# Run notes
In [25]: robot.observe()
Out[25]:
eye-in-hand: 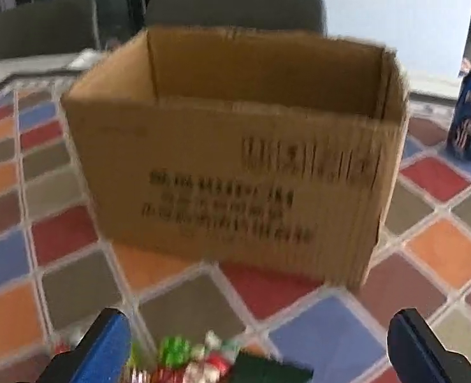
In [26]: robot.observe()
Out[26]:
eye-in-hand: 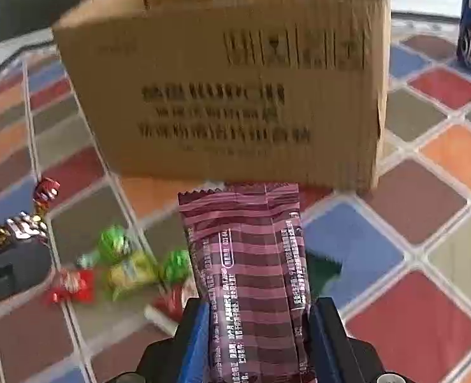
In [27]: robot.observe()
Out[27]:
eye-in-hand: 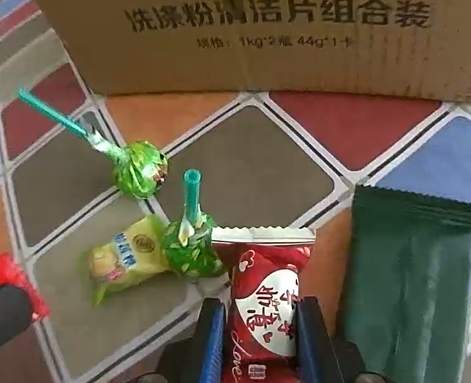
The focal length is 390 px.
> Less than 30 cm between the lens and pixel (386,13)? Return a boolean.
true
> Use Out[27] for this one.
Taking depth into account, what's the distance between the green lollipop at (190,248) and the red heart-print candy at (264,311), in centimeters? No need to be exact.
roughly 4 cm
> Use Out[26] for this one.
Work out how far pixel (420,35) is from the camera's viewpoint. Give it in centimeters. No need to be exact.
roughly 45 cm
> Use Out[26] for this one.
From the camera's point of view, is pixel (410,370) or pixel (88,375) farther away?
pixel (88,375)
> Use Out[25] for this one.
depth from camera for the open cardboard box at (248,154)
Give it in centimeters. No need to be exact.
roughly 23 cm
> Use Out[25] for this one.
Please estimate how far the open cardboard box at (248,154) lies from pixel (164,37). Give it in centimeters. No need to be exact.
roughly 19 cm
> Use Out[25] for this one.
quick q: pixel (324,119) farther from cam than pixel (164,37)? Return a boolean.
false
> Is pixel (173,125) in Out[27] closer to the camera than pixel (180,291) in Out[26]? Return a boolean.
true
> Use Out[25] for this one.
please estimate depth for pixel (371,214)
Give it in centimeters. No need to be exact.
roughly 24 cm
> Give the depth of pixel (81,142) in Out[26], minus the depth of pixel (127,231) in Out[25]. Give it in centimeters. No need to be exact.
8 cm
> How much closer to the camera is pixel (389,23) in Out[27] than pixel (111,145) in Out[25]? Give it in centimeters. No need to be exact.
12 cm
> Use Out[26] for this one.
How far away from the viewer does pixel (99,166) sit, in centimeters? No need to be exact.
roughly 37 cm
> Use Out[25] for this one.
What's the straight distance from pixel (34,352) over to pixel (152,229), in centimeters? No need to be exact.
roughly 14 cm
